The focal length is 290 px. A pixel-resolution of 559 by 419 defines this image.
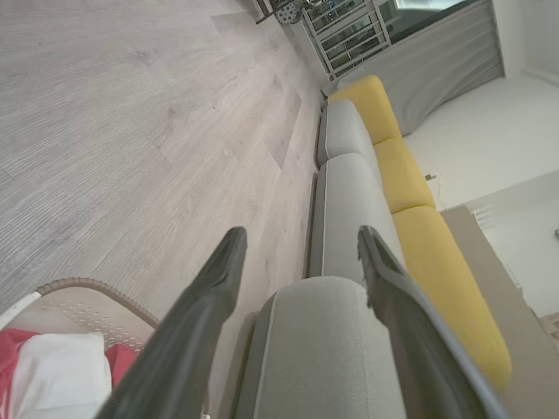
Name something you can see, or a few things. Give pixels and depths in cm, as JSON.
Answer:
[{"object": "seat", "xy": [317, 350], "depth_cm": 58.3}, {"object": "clothing", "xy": [55, 372], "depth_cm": 34.1}]

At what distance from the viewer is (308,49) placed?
10.806 feet

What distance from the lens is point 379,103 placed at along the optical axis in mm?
2692

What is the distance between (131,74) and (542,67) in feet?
13.353

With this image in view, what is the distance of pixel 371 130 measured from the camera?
2829mm

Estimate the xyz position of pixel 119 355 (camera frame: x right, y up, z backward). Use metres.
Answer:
(-0.221, -0.202, -0.417)

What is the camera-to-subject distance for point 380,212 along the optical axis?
1415 millimetres

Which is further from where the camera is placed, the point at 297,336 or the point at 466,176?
the point at 466,176

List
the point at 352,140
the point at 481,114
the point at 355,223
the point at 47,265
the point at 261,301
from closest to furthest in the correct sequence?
the point at 47,265, the point at 261,301, the point at 355,223, the point at 352,140, the point at 481,114

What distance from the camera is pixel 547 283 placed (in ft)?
5.259

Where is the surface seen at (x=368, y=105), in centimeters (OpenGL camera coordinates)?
(88.5, 103.9, -272.2)

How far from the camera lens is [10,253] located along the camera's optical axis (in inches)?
17.18

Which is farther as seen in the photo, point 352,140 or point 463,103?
point 463,103

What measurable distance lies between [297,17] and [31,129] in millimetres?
2988

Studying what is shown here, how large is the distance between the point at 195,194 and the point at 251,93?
32.40 inches

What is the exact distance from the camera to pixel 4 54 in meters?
0.517

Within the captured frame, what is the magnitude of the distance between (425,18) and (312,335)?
13.058ft

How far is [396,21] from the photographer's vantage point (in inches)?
125.86
